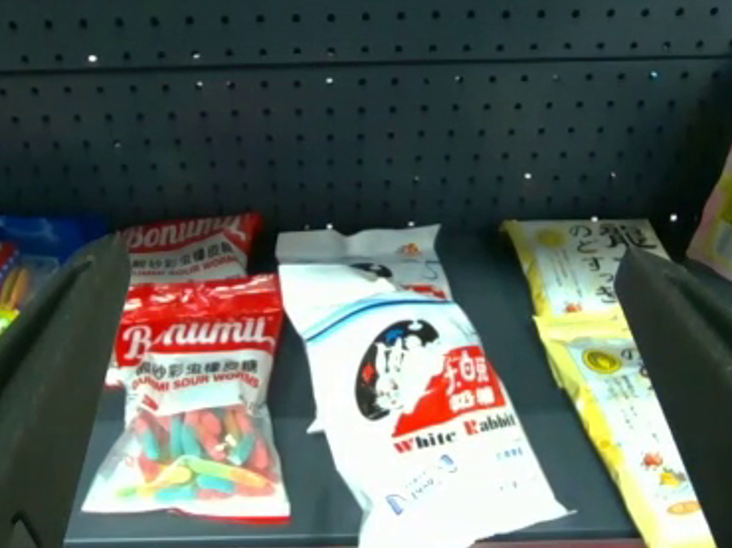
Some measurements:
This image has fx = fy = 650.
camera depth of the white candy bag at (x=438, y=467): 0.392 m.
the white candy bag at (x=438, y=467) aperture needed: 0.116 m.
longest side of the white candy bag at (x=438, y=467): 0.181 m.
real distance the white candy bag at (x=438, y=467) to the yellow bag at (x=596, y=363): 0.160 m.
